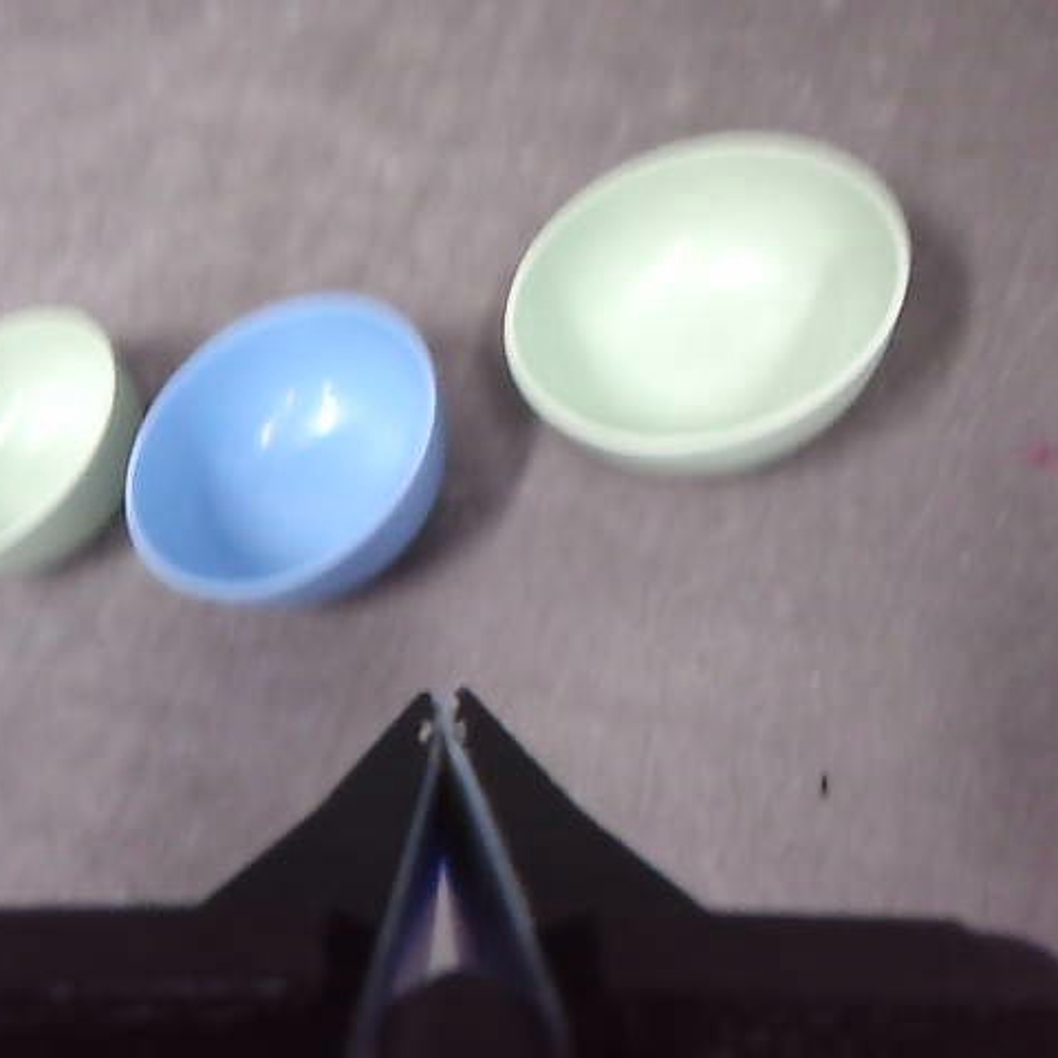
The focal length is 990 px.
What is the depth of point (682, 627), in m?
0.347
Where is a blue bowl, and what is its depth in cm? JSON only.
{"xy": [287, 457], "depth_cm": 44.9}
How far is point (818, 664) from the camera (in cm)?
32.4
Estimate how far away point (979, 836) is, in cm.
28.6
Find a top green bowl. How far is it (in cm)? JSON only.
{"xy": [704, 307], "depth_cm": 40.2}
